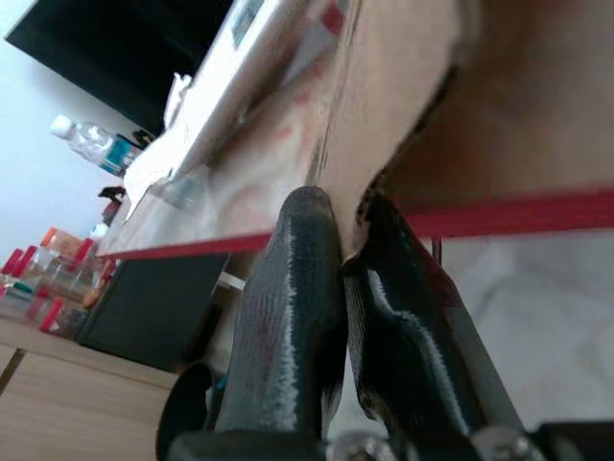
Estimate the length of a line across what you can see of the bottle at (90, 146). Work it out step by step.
Real span ≈ 5.1 cm
Edge pixels: (85, 157), (101, 128)
Span in the image = √((101 - 85)² + (157 - 128)²) = 33 px
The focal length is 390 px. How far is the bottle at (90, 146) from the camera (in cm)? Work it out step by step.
Depth = focal length × real span / span in the image = 390 × 5.1 / 33 = 60.3 cm
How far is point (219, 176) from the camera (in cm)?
26.4
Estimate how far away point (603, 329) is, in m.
0.77
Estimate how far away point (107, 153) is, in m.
0.59
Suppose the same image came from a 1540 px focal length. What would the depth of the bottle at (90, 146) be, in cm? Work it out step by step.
Depth = focal length × real span / span in the image = 1540 × 5.1 / 33 = 238.0 cm
